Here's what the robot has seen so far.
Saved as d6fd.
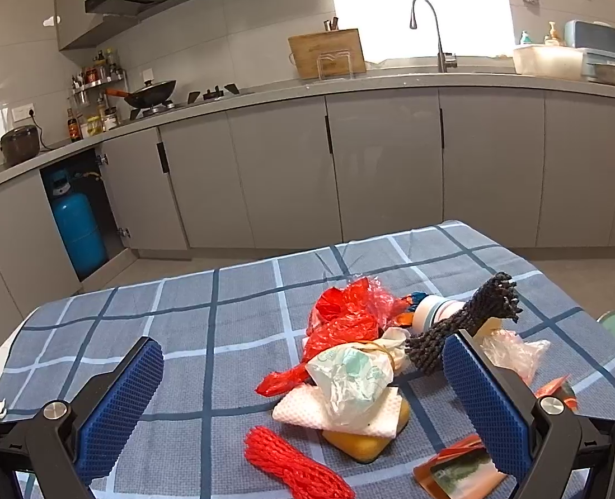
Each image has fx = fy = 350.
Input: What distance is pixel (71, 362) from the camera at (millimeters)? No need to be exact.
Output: 398
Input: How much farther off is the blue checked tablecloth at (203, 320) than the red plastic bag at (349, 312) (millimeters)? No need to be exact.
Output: 134
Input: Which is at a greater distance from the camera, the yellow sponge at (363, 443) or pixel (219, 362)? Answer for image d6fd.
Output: pixel (219, 362)
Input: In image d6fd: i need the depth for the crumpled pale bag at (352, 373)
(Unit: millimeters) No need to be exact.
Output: 246
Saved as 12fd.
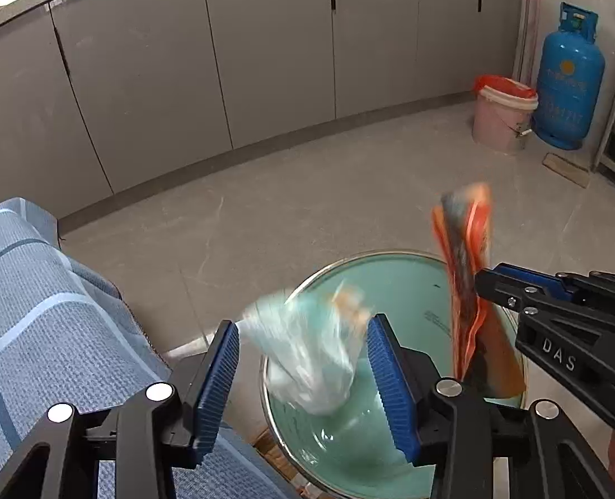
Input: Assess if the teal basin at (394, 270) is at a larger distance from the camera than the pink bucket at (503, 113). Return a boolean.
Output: False
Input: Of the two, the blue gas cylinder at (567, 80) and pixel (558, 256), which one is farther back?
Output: blue gas cylinder at (567, 80)
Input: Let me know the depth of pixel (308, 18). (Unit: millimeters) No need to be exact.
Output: 903
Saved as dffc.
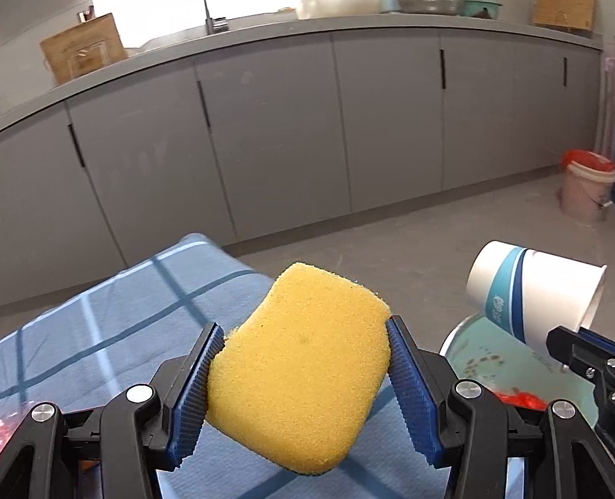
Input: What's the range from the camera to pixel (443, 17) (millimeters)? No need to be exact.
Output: 924
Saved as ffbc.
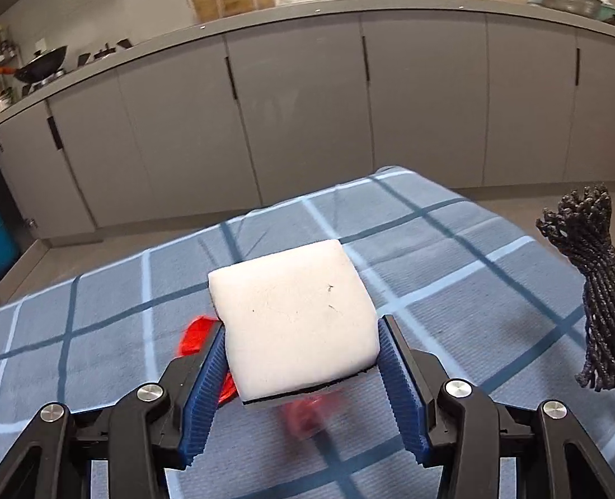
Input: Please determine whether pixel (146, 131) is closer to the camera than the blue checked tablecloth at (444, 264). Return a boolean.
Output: False
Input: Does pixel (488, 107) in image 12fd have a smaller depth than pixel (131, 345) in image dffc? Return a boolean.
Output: False
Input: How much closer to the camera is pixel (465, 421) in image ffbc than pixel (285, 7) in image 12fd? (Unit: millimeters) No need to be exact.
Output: 786
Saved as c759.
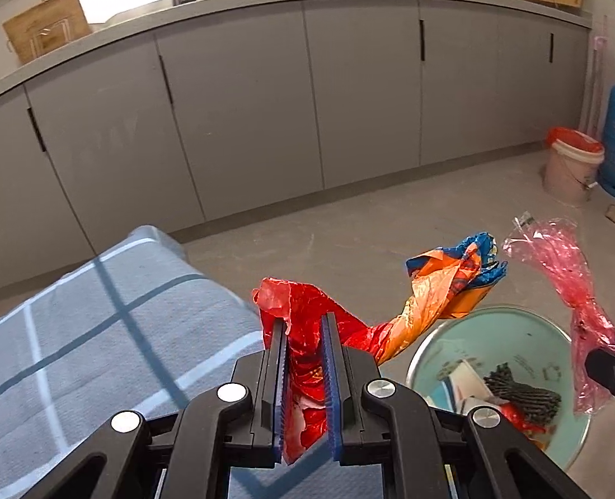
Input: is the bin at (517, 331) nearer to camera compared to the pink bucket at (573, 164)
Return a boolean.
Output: True
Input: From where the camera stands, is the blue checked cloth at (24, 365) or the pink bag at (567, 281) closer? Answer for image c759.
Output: pink bag
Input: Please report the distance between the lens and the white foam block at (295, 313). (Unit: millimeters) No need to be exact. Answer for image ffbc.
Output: 117
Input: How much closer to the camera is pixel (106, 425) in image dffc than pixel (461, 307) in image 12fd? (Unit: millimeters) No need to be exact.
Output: 127
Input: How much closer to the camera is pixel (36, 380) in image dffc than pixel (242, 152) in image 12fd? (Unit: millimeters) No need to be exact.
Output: 886
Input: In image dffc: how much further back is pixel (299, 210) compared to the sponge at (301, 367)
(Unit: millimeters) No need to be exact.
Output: 1098
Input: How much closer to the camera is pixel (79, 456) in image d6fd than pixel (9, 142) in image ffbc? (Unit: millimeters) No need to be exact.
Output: 1032
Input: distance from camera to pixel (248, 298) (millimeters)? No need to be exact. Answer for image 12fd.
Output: 784
